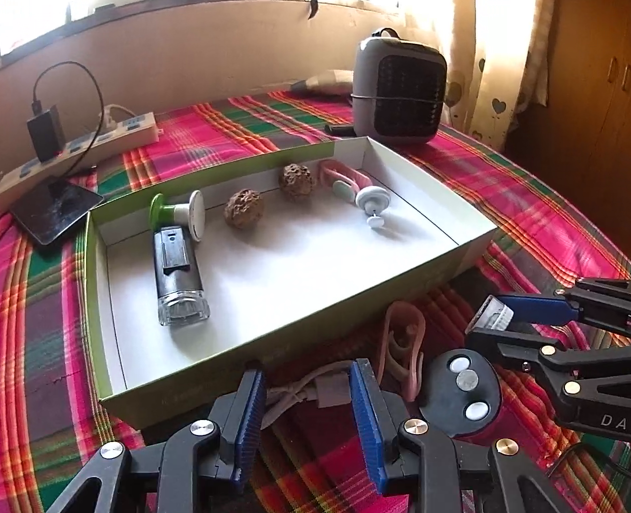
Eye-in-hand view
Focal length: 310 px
Looking at the green-and-white spool at [179, 210] and the pink clip at [404, 345], what sits nearer the lens is the pink clip.
The phone at [54, 205] appears at a camera distance of 0.22 metres.
Depth-wise, of the black flashlight at [177, 275] and the green-and-white box at [259, 350], the nearer is the green-and-white box.
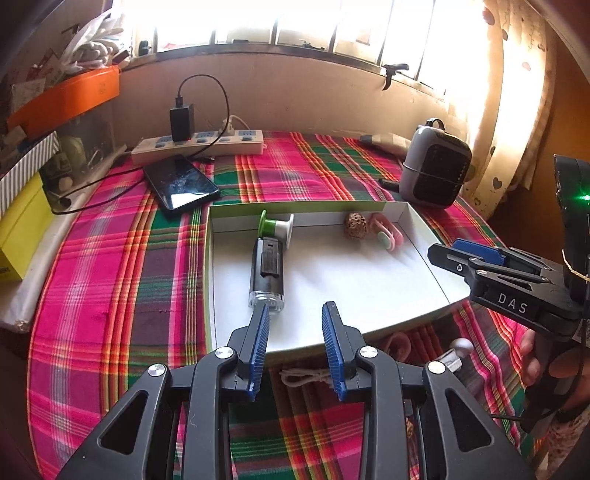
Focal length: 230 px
Looking at the phone at [181, 183] and the brown walnut at [355, 225], what sits nearer the lens is the brown walnut.
The power strip at [199, 146] appears at a camera distance of 0.34 metres.
Depth-wise, of the shallow white box at [369, 288] and the grey fan heater at [435, 168], the nearer is the shallow white box.
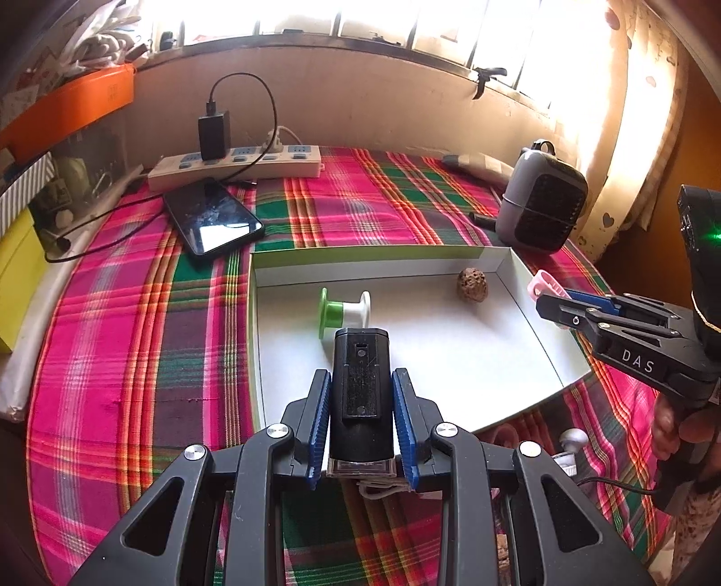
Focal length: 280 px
Looking at the white tray at [532, 333] and point [336, 194], what sits nearer the lens is the white tray at [532, 333].
Point [324, 116] appears at a camera distance of 0.42 metres.
Depth-wise, of the black rectangular gadget at [359, 392] and point [313, 457], the nearer is point [313, 457].
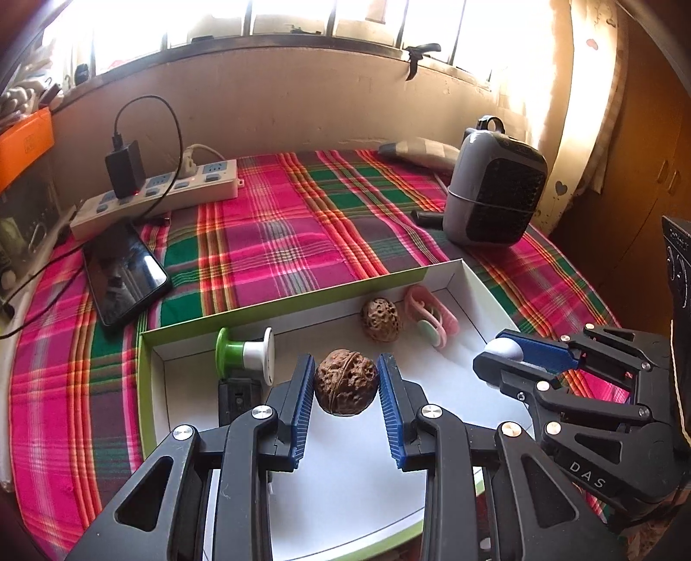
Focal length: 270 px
Looking at the shallow box at [302, 297] and point [384, 208], what sits nearer the lens is the shallow box at [302, 297].
The pink clip at [432, 319] appears at a camera distance of 0.18 metres.
Depth-wise, of the power strip at [204, 190] and the green-and-white spool at [247, 356], the nearer is the green-and-white spool.
